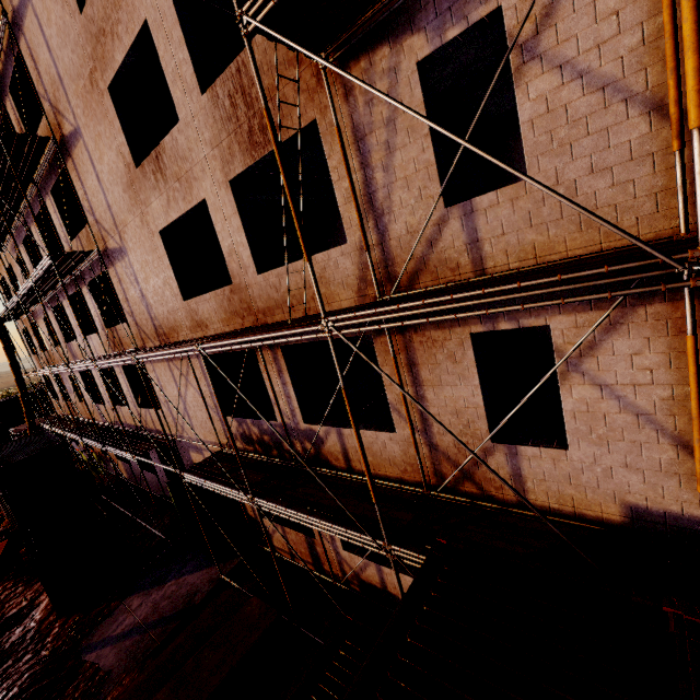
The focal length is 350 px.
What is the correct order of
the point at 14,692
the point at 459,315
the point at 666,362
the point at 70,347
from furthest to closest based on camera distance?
the point at 70,347
the point at 14,692
the point at 666,362
the point at 459,315

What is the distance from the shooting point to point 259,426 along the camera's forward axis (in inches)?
421

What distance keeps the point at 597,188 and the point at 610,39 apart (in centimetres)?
147

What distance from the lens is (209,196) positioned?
8.67 m

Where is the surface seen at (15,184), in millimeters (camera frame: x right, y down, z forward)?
(-14305, -7094, 14984)

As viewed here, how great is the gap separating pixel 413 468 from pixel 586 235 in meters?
5.23

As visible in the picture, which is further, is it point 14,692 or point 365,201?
point 14,692

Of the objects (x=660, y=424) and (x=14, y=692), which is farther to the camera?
(x=14, y=692)

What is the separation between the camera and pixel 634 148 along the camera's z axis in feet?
12.8

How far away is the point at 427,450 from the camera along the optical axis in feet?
23.1

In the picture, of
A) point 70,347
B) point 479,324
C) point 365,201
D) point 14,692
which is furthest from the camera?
point 70,347

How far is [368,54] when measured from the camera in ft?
17.5

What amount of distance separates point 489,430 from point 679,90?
15.8 feet

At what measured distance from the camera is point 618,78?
3.81 m

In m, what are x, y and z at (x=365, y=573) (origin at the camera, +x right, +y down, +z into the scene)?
(0.44, 6.23, 9.75)

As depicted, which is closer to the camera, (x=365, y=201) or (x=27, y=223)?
(x=365, y=201)

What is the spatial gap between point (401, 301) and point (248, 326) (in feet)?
17.8

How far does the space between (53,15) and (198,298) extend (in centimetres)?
943

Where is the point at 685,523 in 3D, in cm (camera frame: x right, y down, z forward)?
(455, 235, 475)

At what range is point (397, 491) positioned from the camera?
24.2 ft

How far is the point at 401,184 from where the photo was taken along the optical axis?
564cm

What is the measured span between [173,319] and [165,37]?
7.47 meters

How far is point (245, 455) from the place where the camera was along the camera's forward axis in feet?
37.2
